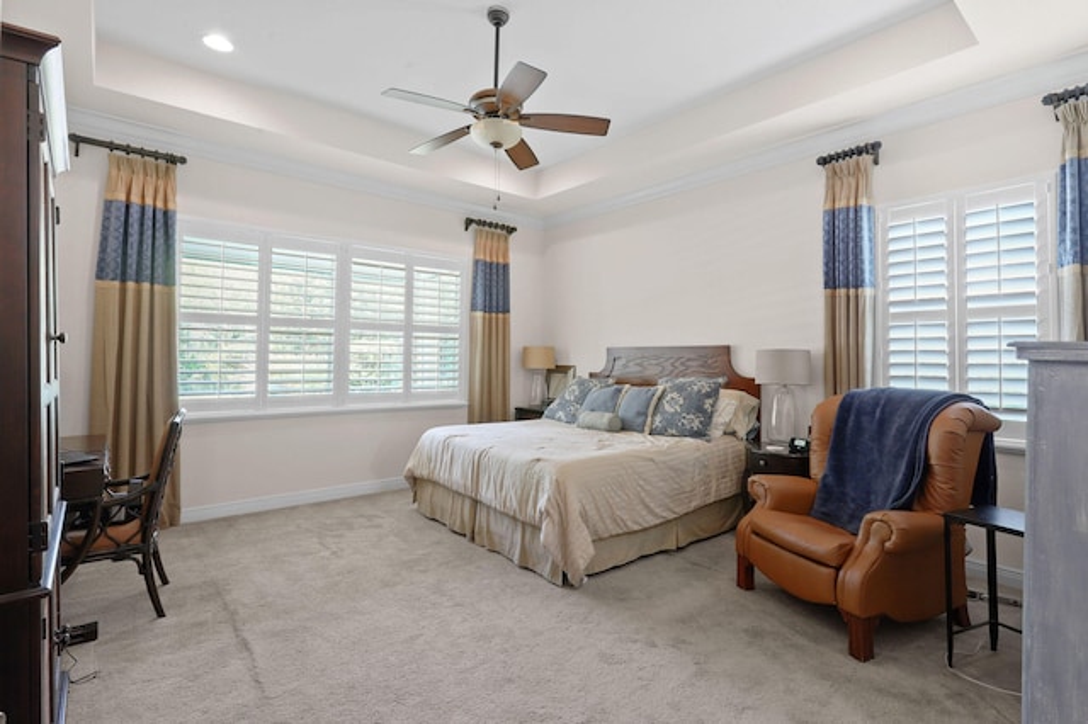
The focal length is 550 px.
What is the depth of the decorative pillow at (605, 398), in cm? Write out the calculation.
Edges: (580, 411), (624, 386)
Physical span ≈ 42.3 cm
Span in pixels = √((624 − 580)² + (411 − 386)²) = 51 px
Depth = focal length × physical span / span in pixels = 550 × 42.3 / 51 = 456.2 cm
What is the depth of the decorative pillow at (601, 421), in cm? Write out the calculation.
Edges: (577, 418), (621, 424)
Physical span ≈ 34.6 cm
Span in pixels = √((621 − 577)² + (424 − 418)²) = 44 px
Depth = focal length × physical span / span in pixels = 550 × 34.6 / 44 = 432.5 cm
